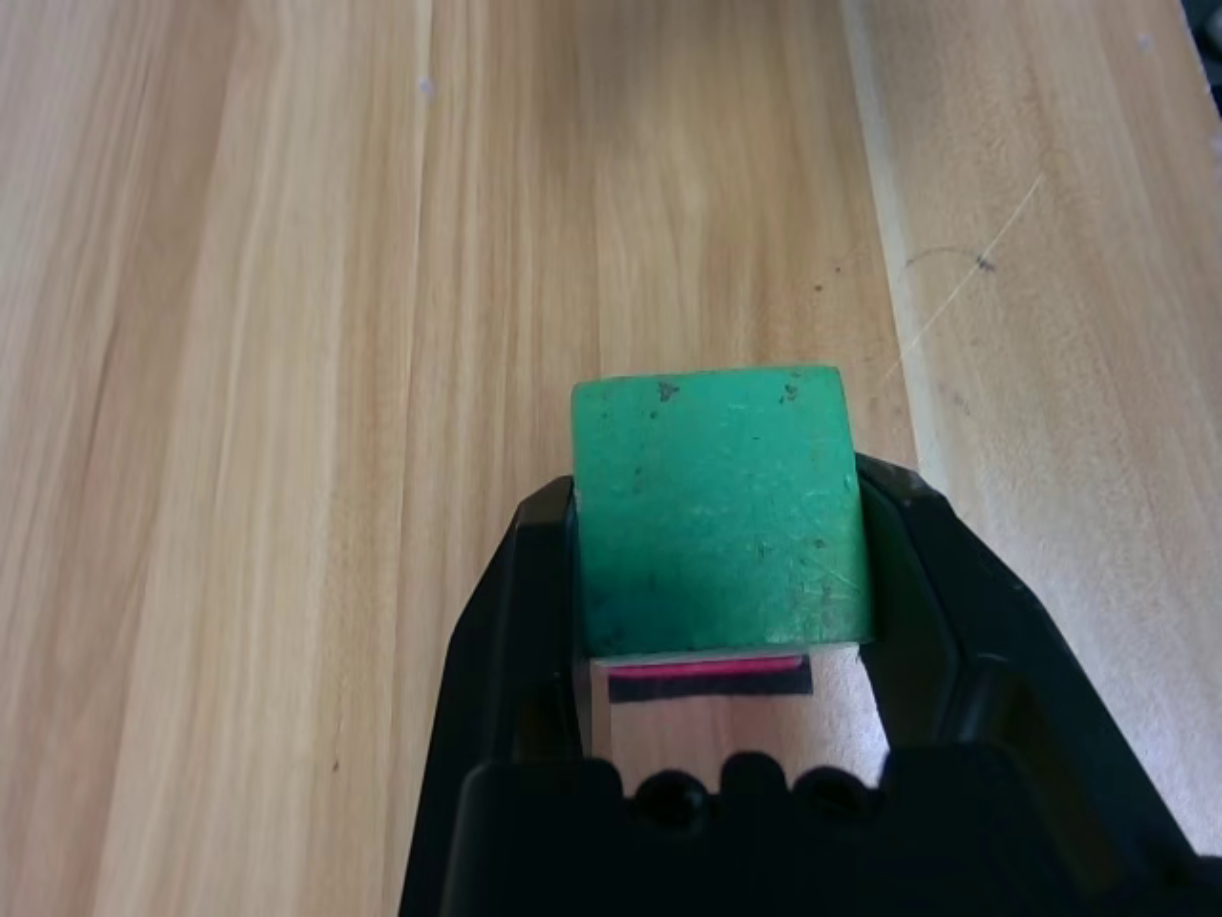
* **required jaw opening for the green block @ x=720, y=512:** 4 cm
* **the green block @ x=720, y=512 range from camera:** 10 cm
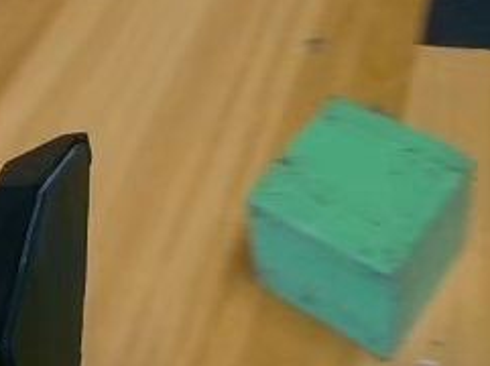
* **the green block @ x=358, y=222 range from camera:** 18 cm
